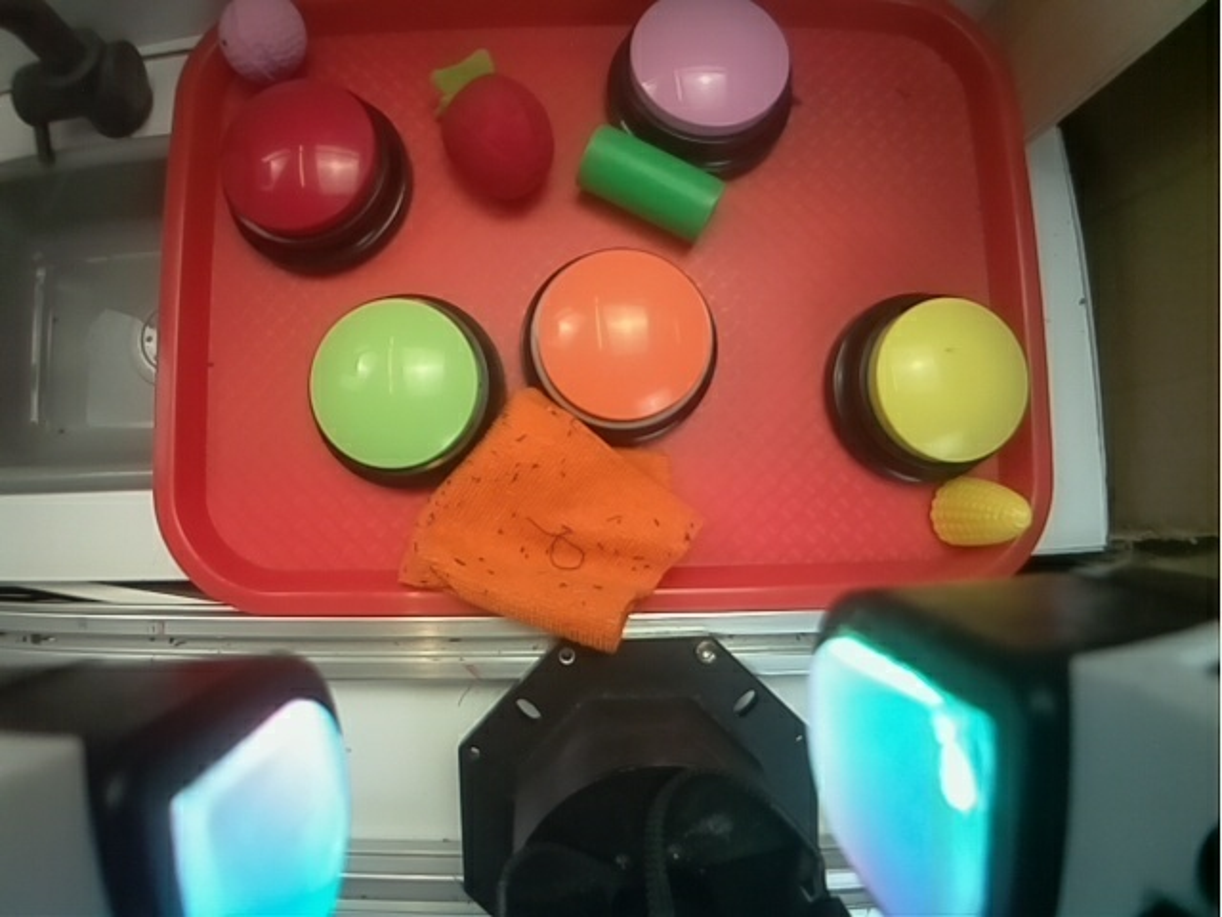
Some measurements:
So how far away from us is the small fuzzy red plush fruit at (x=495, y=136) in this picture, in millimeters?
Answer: about 264 millimeters
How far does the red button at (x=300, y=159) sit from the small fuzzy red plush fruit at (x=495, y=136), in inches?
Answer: about 3.3 inches
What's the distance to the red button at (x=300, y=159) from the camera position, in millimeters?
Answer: about 262 millimeters
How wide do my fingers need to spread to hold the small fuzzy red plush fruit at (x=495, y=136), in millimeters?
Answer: about 46 millimeters
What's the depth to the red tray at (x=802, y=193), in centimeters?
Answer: about 30.1 centimeters
